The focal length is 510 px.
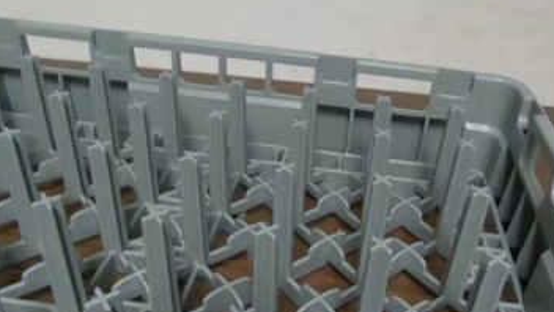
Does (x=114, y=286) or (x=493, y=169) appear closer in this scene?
(x=114, y=286)

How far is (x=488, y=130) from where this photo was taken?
1.292 ft

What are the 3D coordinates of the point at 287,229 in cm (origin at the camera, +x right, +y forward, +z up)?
(0.7, 29.7, -4.3)

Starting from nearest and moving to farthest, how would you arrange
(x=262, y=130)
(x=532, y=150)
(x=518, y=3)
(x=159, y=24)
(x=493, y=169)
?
(x=532, y=150) → (x=493, y=169) → (x=262, y=130) → (x=518, y=3) → (x=159, y=24)

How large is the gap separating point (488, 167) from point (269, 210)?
0.178 meters

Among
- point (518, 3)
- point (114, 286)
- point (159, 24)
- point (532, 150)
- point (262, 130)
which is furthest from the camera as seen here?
point (159, 24)

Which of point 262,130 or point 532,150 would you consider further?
point 262,130

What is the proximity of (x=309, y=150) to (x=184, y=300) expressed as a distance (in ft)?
0.522

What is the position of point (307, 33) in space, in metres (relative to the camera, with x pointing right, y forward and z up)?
(0.036, 0.584, 0.138)

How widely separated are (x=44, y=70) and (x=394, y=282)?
349 mm

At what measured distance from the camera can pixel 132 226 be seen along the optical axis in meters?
0.358

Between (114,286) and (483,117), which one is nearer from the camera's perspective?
(114,286)

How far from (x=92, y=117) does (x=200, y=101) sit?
0.111 meters

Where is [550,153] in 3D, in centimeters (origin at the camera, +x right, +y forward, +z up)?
(16.8, 29.9, 0.2)

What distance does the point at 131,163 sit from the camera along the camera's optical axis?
1.431ft

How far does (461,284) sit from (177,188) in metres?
0.216

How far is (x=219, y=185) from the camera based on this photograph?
0.364m

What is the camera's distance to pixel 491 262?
0.222 m

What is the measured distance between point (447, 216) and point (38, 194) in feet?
0.862

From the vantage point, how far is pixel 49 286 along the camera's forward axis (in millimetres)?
320

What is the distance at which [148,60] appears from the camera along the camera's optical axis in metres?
0.634

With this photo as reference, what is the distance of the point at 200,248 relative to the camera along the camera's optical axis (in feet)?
1.052

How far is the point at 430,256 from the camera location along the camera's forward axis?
1.151 feet
